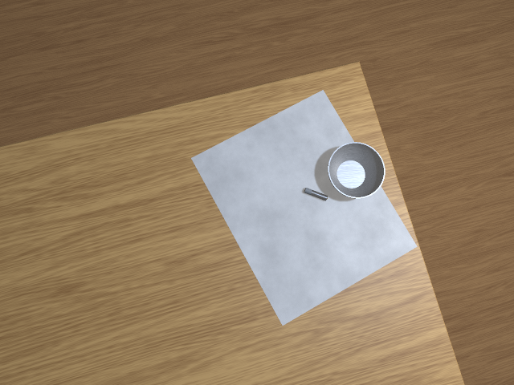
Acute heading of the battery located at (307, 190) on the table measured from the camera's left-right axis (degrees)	21 degrees
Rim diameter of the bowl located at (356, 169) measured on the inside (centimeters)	10.1 cm
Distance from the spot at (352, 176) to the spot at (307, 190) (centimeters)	9.5 cm
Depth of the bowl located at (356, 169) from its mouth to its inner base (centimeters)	3.9 cm
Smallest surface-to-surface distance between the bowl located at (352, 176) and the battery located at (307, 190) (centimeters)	2.3 cm
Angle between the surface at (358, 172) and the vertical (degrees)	90 degrees
